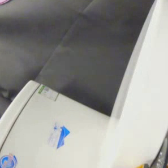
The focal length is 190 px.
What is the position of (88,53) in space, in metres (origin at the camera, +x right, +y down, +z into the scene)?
(0.015, -0.130, 0.707)

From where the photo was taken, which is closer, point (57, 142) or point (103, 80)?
point (57, 142)

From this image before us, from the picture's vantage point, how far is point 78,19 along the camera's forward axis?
25.71 inches

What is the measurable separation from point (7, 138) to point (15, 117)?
0.218 ft

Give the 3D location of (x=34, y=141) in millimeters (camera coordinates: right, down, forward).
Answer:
(-135, 158, 442)

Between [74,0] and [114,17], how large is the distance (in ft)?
0.547

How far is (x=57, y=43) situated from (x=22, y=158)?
48.6 cm

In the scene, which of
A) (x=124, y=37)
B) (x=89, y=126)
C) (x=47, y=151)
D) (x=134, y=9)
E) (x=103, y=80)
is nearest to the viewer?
(x=47, y=151)

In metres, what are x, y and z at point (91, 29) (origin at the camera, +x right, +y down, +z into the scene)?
(0.015, -0.228, 0.660)

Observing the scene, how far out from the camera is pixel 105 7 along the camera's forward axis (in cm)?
61.0

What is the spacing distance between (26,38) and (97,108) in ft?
1.488

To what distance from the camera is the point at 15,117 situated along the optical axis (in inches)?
18.23

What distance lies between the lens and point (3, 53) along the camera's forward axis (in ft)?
2.512

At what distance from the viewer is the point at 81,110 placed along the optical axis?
0.577 metres

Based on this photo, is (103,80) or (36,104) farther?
(103,80)

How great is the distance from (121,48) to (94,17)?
0.166 m

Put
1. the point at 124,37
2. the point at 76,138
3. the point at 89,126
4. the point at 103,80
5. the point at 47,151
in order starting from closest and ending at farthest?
1. the point at 47,151
2. the point at 76,138
3. the point at 89,126
4. the point at 124,37
5. the point at 103,80

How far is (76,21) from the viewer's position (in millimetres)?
657

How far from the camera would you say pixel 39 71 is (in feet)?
2.543

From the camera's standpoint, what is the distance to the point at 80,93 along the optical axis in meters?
0.788

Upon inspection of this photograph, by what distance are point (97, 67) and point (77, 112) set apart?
0.811ft

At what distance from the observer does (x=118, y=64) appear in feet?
2.311

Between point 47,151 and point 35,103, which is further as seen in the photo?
point 35,103
